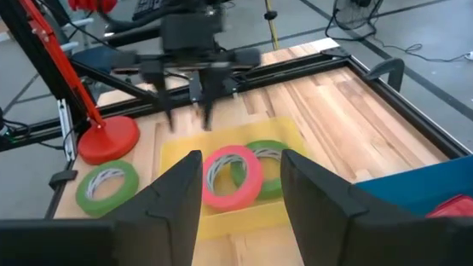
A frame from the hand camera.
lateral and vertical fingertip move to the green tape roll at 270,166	right by 8.9cm, down by 22.0cm
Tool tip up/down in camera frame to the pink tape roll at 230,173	down
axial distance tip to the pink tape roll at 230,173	35.2cm
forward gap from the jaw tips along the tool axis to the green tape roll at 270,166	35.9cm
